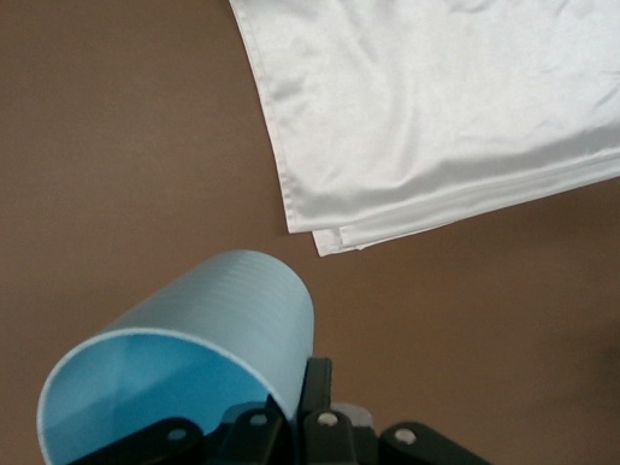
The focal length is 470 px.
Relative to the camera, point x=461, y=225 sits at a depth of 530 mm.
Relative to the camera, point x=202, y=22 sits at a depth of 504 mm.
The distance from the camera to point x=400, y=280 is 547 mm.
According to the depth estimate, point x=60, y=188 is 549 mm from the camera.
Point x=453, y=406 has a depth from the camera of 576 mm.
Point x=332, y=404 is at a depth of 142 mm.
